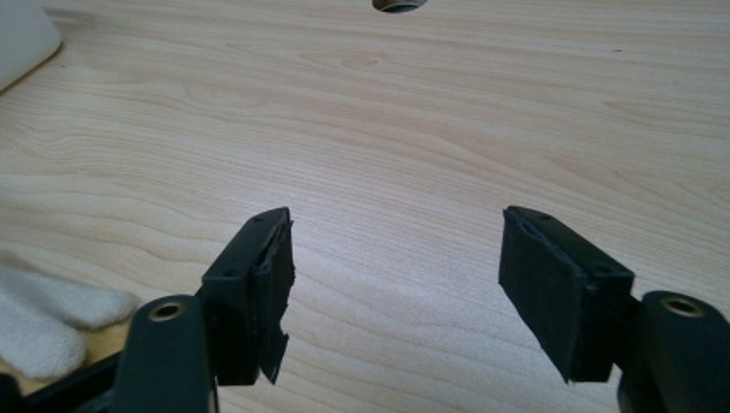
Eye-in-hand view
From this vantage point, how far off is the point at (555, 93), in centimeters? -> 23.4 cm
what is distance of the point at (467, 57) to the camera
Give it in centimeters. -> 26.8 cm
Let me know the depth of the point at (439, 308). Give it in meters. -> 0.164 m
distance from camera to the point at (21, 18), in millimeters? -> 320 mm
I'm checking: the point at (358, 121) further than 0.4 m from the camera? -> nope
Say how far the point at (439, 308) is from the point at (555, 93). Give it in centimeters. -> 16.1 cm
